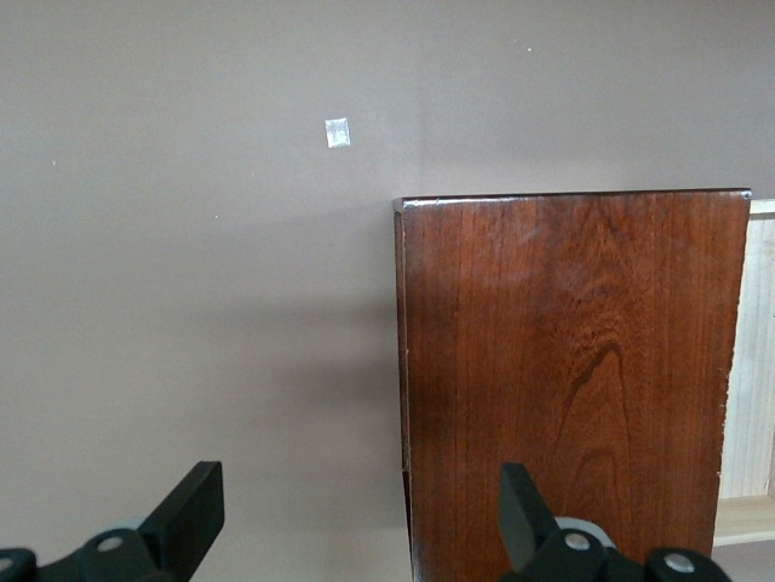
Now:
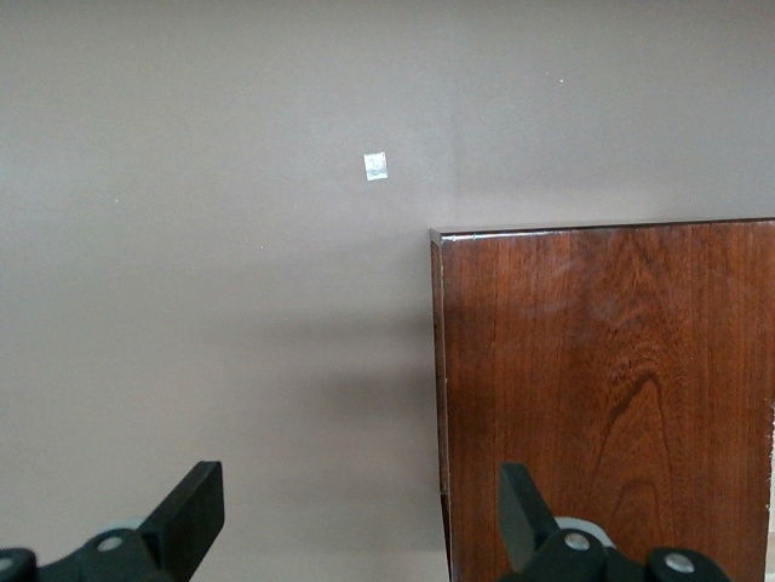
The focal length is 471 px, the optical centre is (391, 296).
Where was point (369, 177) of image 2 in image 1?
[331, 144]
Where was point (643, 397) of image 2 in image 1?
[605, 368]
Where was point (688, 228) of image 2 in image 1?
[652, 197]
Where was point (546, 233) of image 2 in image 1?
[511, 199]
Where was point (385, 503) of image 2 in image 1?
[347, 481]
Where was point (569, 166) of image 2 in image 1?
[536, 138]
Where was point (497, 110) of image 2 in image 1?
[463, 78]
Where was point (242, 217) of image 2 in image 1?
[195, 184]
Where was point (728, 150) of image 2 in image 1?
[690, 127]
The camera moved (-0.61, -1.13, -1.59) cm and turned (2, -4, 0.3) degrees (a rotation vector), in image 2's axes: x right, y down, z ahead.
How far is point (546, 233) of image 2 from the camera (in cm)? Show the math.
Same point in image 1: (511, 199)
Lens distortion: small
Corrected for the turn = (511, 199) rotated by (-2, 4, -0.3) degrees = (545, 214)
Shift in y = 214 - 233 = -19 px
Pixels from centre = 214 - 296 = -82 px
Depth = (focal length * move down - pixels from centre * move ahead) / shift = (471 * (-1.13) - (-82) * (-1.59)) / (-19) = (-532.23 - 130.38) / (-19) = -662.61 / (-19) = 34.9 cm
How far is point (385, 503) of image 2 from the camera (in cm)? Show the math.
Same point in image 1: (347, 481)
Lens distortion: small
Corrected for the turn = (347, 481) rotated by (-2, 4, -0.3) degrees = (381, 500)
Shift in x = 381 - 385 = -4 px, too small to triangulate
Depth ≈ 60.4 cm
